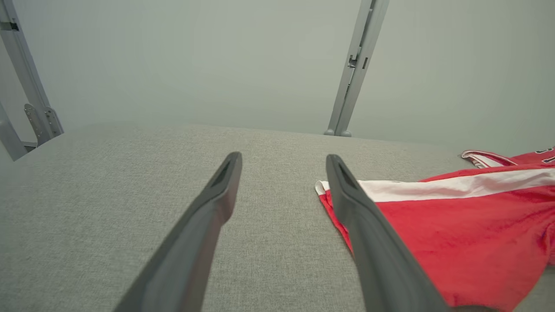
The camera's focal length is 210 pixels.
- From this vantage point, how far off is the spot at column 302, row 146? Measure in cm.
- Somewhere near 38.2 cm.
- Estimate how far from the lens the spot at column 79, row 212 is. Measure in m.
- Estimated at 0.211 m.
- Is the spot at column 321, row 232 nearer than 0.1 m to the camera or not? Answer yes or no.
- No.
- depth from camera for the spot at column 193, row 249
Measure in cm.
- Around 6.1 cm.
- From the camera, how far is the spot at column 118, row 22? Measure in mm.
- 540 mm or so.
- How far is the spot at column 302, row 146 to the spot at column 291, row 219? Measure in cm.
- Estimated: 17.3 cm.
